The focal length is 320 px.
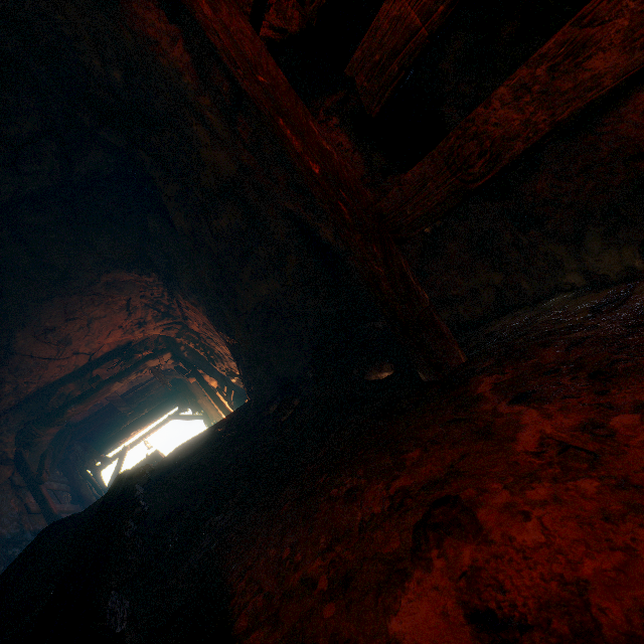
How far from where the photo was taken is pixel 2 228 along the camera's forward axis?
507 cm

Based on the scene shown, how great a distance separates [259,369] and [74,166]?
411 centimetres

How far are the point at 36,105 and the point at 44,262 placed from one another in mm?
2829

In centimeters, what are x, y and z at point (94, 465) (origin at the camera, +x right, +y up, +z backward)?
(-730, -459, -1031)

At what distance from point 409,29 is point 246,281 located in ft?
11.9

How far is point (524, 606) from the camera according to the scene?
1.98 ft

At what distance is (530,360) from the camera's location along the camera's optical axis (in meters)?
1.33

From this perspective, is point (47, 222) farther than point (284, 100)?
Yes

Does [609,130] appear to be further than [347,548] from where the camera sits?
Yes

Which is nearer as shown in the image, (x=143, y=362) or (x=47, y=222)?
(x=47, y=222)

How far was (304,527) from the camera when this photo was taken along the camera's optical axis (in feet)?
3.98

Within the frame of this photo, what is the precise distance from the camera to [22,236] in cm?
521

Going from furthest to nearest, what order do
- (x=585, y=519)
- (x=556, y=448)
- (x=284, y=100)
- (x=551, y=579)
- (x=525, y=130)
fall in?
(x=284, y=100) > (x=525, y=130) > (x=556, y=448) > (x=585, y=519) > (x=551, y=579)

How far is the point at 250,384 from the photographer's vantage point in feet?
17.8

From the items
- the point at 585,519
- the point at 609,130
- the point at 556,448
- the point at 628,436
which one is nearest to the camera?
the point at 585,519

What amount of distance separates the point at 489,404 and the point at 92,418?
12088 millimetres

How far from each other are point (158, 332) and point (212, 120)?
6.87 meters

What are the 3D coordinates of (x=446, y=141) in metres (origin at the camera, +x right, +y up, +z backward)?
(0.49, 0.71, -1.26)

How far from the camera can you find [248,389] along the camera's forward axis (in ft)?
18.0

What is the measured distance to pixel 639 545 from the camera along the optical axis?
60 cm

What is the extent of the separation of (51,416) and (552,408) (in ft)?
33.3

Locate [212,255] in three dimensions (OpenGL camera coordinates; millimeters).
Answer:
(-1588, 973, -4684)

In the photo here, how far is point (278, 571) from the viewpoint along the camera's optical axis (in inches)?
44.1
